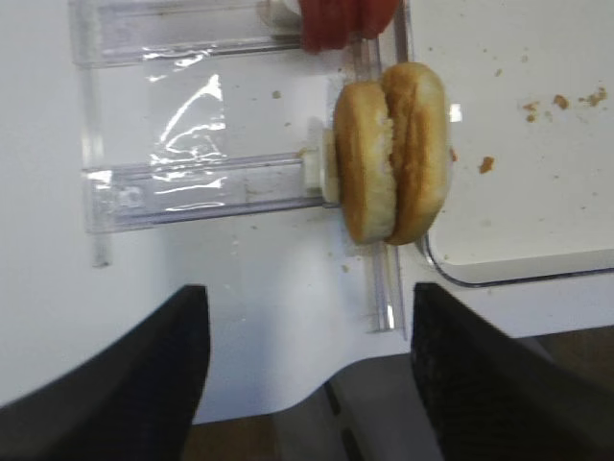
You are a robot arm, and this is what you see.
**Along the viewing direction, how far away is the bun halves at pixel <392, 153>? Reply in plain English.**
About 0.223 m from the camera.

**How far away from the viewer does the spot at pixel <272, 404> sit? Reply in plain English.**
0.294 m from the camera.

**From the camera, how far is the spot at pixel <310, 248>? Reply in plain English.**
That's 0.298 m.

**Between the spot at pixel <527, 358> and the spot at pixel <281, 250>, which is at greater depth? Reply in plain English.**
The spot at pixel <281, 250> is more distant.

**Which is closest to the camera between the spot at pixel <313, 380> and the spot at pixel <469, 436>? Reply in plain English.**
That would be the spot at pixel <469, 436>.

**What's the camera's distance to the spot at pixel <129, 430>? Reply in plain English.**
Roughly 0.072 m.

